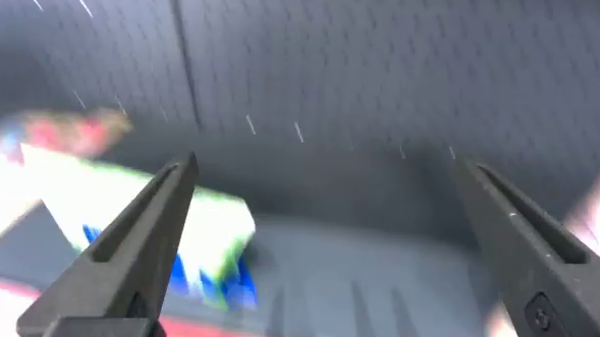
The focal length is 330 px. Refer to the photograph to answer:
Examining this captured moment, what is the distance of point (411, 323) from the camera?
303 mm

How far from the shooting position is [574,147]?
0.418m

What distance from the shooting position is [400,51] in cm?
40.4

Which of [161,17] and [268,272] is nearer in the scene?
[268,272]

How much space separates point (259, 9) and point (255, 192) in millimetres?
227

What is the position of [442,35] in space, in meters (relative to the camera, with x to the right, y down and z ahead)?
(0.165, -0.154, 0.386)

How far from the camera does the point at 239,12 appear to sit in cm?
41.4

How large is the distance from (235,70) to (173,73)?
0.094 metres

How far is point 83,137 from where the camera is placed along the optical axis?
0.515 metres

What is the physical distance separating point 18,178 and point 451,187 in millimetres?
562

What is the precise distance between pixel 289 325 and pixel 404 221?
0.628ft

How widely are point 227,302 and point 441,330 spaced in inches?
7.80

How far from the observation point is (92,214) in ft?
0.876

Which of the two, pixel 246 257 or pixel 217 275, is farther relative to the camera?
pixel 246 257

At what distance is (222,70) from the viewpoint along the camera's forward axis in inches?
18.15

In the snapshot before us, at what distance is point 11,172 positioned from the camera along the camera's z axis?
16.66 inches

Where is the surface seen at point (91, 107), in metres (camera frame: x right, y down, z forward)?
(-0.334, -0.098, 0.536)

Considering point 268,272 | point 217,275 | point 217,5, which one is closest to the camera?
point 217,275

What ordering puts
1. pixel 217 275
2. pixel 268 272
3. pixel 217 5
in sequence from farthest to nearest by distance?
pixel 217 5 → pixel 268 272 → pixel 217 275

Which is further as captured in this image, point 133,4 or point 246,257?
point 133,4

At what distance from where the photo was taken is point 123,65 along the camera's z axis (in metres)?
0.484

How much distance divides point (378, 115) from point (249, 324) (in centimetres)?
30.4

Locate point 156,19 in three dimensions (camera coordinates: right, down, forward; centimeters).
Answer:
(-18.7, -19.3, 43.8)
